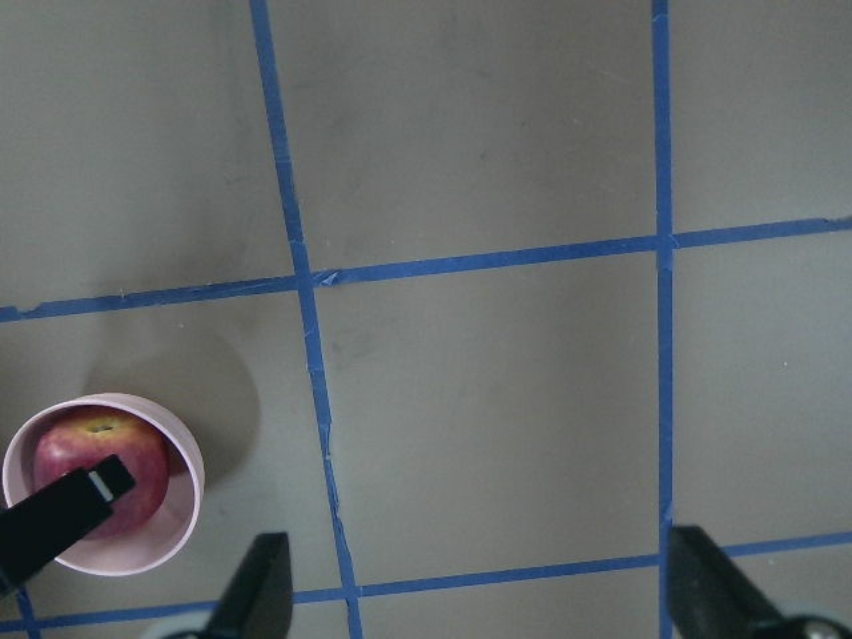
how far forward along the gripper's axis is the apple relative to the finger tips
[inches] Round it. 8
Depth to the bowl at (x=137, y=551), please. [inches] Round it. 16
What horizontal-and-vertical displacement aligns the gripper with the bowl, in inches? Round it. Use signs: + is right and up. -8, -5
Need to know: does aligning with the apple require a leftward move of the jaws? Return a boolean. True
